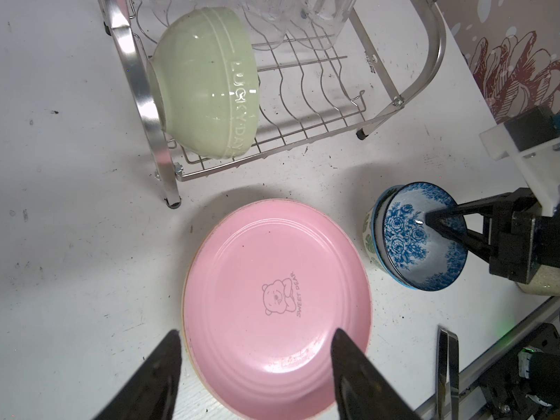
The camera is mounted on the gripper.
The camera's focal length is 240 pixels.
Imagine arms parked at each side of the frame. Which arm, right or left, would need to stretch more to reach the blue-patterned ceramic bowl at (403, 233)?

left

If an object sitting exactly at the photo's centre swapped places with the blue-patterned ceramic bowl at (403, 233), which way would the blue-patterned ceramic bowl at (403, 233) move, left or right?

left

